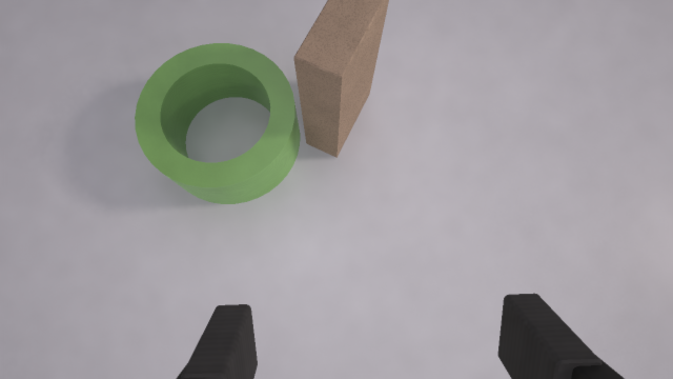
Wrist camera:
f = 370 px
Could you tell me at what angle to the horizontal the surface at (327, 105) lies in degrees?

90

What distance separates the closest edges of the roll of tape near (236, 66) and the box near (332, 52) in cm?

0.5

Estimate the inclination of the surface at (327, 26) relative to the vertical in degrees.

90

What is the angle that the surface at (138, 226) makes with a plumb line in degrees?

90

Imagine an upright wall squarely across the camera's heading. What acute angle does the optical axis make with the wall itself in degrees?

16

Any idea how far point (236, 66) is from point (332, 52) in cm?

10.6

